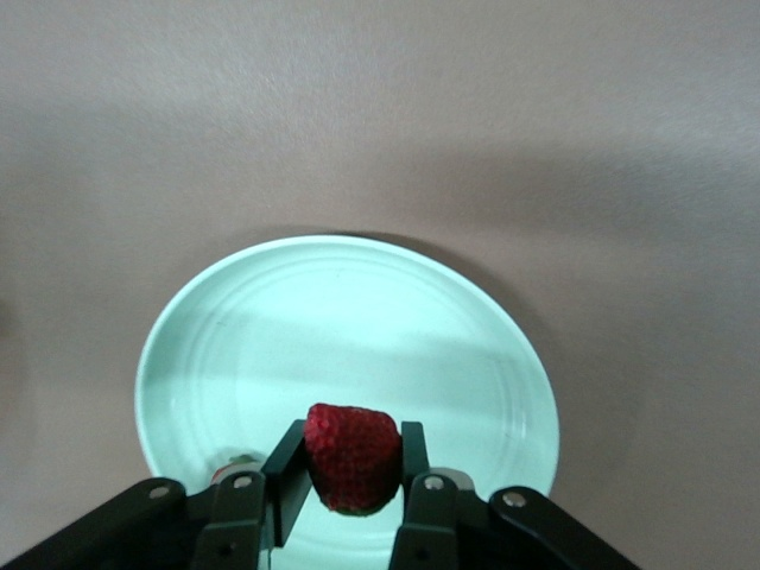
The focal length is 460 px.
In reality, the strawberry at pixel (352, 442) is 0.03 m wide.
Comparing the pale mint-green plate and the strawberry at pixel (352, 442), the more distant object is the pale mint-green plate.
